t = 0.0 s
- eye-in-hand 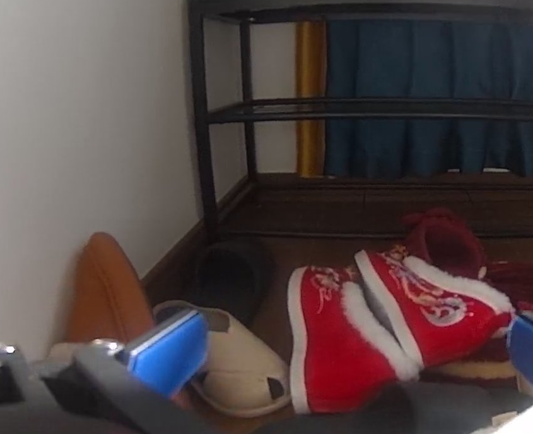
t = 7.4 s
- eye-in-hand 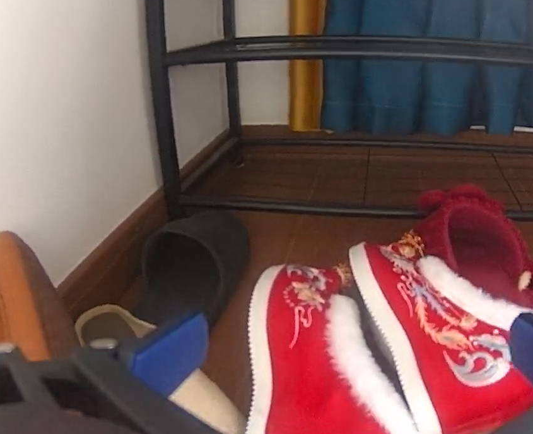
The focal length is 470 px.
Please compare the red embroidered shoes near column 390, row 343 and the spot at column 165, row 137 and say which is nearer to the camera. the red embroidered shoes near column 390, row 343
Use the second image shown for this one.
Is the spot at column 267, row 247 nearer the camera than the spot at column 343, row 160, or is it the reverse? the spot at column 267, row 247
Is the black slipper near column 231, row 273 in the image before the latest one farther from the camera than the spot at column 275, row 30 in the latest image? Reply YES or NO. NO
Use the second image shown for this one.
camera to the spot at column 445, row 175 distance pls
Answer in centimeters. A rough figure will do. 74 cm
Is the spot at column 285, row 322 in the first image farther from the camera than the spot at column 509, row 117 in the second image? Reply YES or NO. NO
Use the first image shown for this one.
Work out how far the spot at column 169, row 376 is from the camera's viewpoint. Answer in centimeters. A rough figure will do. 12 cm
